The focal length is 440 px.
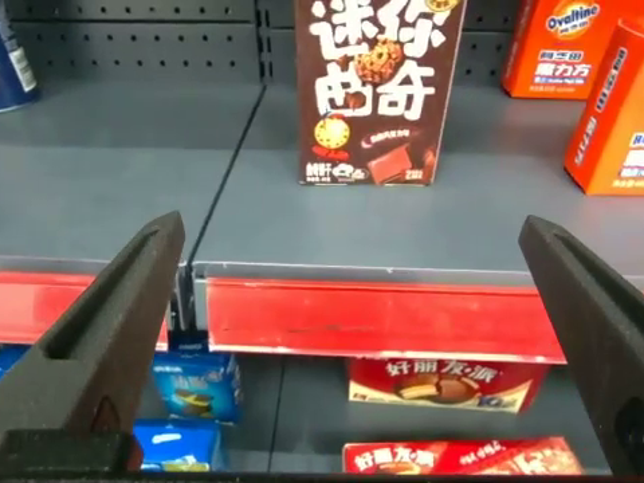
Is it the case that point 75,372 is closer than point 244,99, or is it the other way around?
point 75,372

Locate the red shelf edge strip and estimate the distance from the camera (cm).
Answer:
[366, 322], 23.8 cm

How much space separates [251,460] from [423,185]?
46.8cm

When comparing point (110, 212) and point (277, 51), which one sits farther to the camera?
point (277, 51)

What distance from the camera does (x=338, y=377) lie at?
0.669 m

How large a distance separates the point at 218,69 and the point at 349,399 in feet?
1.578

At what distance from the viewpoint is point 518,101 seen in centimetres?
43.1

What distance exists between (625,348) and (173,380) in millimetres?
559

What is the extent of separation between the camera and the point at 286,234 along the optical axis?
26.0cm

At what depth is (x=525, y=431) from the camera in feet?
1.982

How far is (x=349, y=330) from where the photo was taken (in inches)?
9.44

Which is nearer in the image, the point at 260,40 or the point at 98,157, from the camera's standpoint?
the point at 98,157

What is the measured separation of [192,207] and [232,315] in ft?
0.278

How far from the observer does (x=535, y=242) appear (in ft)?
0.376

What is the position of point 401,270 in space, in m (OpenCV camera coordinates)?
(0.043, 0.016, 0.235)

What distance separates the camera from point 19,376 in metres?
0.071

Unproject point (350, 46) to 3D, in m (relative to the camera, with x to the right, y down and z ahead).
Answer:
(0.017, -0.117, 0.261)

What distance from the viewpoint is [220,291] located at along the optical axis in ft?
0.776
